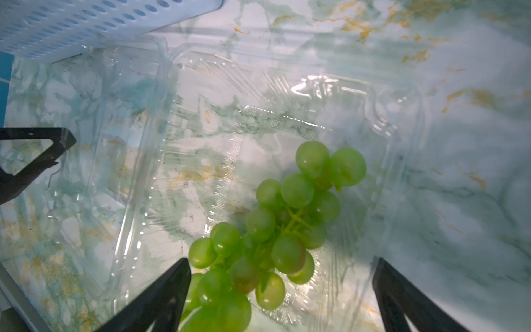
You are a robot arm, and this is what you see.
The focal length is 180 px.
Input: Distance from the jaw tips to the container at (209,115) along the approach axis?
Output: 0.101 metres
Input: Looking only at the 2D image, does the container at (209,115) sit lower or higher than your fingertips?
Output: Higher
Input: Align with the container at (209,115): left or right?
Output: Left
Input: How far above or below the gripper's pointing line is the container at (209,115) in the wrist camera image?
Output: Up 0.049 metres
